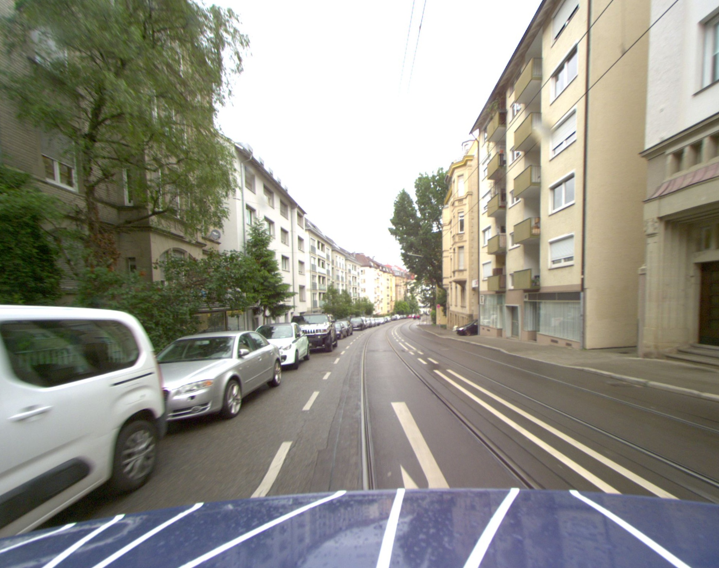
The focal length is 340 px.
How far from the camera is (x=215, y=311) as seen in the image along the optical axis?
17169 millimetres

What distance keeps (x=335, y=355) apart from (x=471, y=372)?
7550 mm

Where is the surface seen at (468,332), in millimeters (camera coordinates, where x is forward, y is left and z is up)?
(28017, -9579, -4228)

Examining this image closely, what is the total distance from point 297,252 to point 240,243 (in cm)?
1386

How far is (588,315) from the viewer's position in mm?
12535

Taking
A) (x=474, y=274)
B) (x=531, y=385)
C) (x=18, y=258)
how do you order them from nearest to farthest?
(x=531, y=385), (x=18, y=258), (x=474, y=274)

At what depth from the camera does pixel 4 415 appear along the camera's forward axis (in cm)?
239

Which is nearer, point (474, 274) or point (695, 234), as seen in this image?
point (695, 234)

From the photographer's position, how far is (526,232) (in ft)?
56.8

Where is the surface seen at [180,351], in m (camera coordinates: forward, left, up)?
(7.25, 3.56, -1.40)

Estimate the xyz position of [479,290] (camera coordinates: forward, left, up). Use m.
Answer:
(26.93, -10.06, -0.57)

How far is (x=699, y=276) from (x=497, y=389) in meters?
7.29

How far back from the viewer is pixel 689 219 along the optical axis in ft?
27.5

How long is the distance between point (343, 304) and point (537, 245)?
3478 centimetres

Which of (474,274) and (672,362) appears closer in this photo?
(672,362)

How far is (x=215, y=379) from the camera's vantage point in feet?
18.2

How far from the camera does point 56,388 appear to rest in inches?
109

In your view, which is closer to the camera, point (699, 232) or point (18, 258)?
point (699, 232)

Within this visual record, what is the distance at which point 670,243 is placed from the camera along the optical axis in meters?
8.93

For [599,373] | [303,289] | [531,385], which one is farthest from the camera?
[303,289]

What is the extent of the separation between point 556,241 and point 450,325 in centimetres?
2818

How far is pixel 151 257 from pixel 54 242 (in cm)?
457

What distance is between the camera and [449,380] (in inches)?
330
